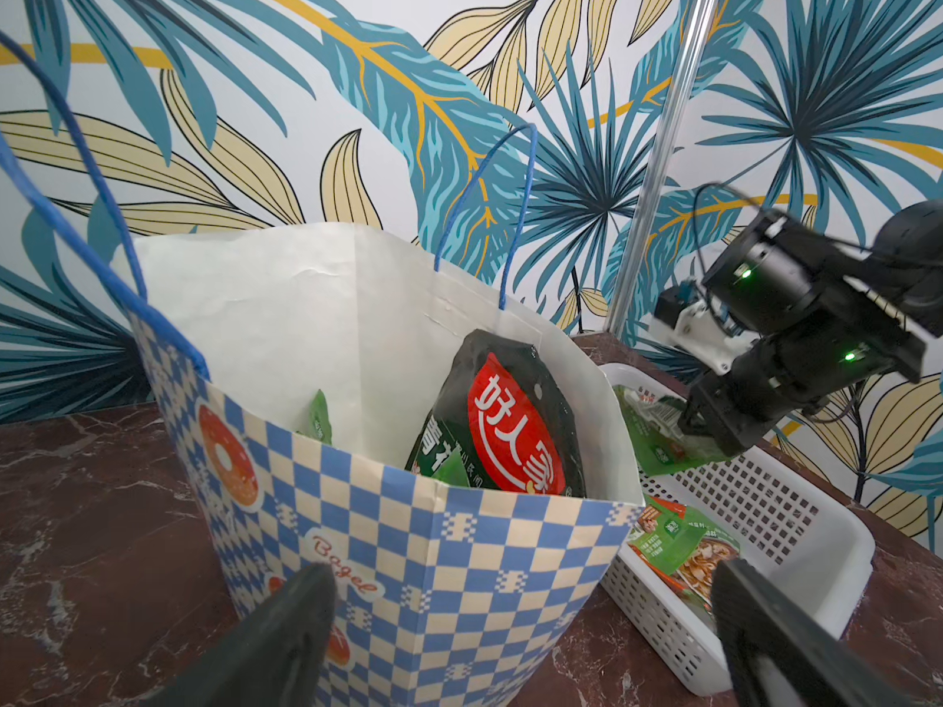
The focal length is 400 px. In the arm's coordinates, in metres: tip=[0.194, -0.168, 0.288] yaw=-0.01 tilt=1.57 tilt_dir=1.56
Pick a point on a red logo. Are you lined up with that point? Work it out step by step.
Red logo: at (510, 421)
Spot straight below the gripper: below the image
Error right in the image ~ 0.006 m
Error up in the image ~ 0.142 m
Image right, in the arm's axes = (cos(yaw), sin(yaw)) = (cos(-0.01), sin(-0.01)) = (1.000, -0.010)
Image up, in the arm's axes = (-sin(yaw), cos(yaw)) = (0.010, 1.000)
Move = error right * image right + error up * image up = 0.006 * (1.000, -0.010) + 0.142 * (0.010, 1.000) = (0.007, 0.142) m
Goal = tip + move = (0.194, -0.168) + (0.007, 0.142) = (0.201, -0.026) m
Distance to move = sqrt(0.007**2 + 0.142**2) = 0.142 m
Lined up (within 0.02 m)? 0.142 >= 0.02, so no
